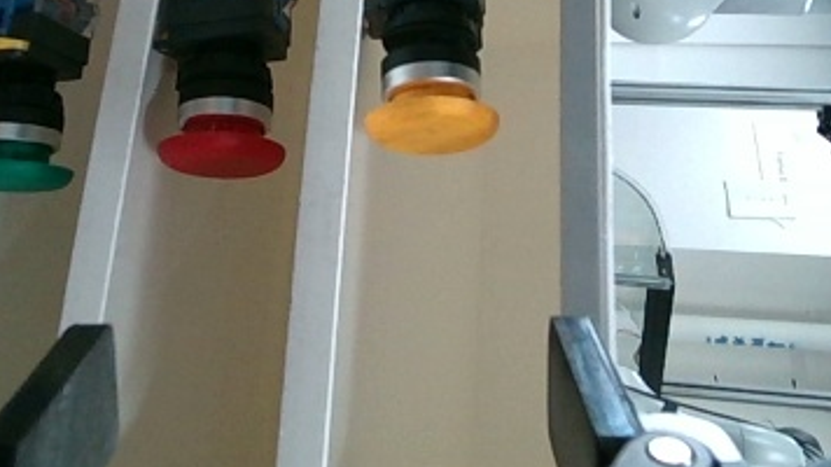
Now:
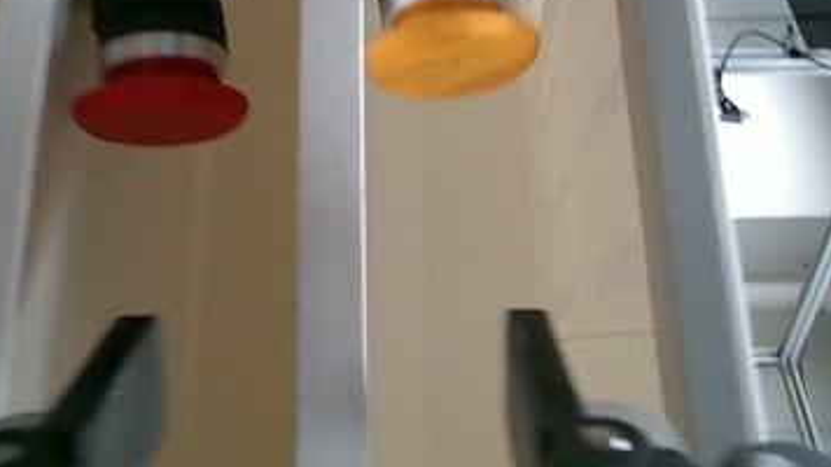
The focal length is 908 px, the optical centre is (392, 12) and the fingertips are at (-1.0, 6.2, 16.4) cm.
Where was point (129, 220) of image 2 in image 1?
[199, 231]
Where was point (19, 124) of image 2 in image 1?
[117, 161]
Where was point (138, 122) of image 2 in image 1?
[203, 161]
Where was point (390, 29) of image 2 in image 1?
[385, 102]
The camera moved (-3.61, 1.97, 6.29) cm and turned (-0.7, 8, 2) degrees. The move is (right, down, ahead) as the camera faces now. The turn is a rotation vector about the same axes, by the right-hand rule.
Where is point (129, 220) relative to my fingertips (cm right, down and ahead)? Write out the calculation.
Same point in image 1: (199, 231)
Lens distortion: small
With the camera's turn undone = (199, 231) rotated by (0.7, -8, -2) degrees = (70, 237)
Disparity in x = 70 - 129 = -59 px
Pixels from centre = 70 - 392 = -322 px
Depth = (focal length × move right - pixels from centre × move ahead) / disparity = (908 × (-3.61) - (-322) × 6.29) / (-59) = (-3277.88 - (-2025.38)) / (-59) = -1252.5 / (-59) = 21.2 cm
Right of the camera = (x - centre x) × depth / focal length = (129 - 392) × 21.2 / 908 = -6.1 cm
Down from the camera = (y - centre y) × depth / focal length = (220 - 12) × 21.2 / 908 = 4.9 cm
From the fingertips = (right, down, depth) - fingertips = (-6.1, 4.9, 21.2) - (-1.0, 6.2, 16.4) = (-5.1, -1.3, 4.8) cm
Between the fingers? no
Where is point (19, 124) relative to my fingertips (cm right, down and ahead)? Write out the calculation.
Same point in image 1: (117, 161)
Lens distortion: small
With the camera's turn undone = (117, 161) rotated by (0.7, -8, -2) degrees = (-22, 170)
Disparity in y = 170 - 124 = 46 px
Pixels from centre = 170 - 12 = 158 px
Depth = (focal length × move down - pixels from centre × move ahead) / disparity = (908 × 1.97 - 158 × 6.29) / 46 = (1788.76 - 993.82) / 46 = 794.94 / 46 = 17.3 cm
Right of the camera = (x - centre x) × depth / focal length = (19 - 392) × 17.3 / 908 = -7.1 cm
Down from the camera = (y - centre y) × depth / focal length = (124 - 12) × 17.3 / 908 = 2.1 cm
From the fingertips = (right, down, depth) - fingertips = (-7.1, 2.1, 17.3) - (-1.0, 6.2, 16.4) = (-6.1, -4.1, 0.9) cm
Between the fingers? no
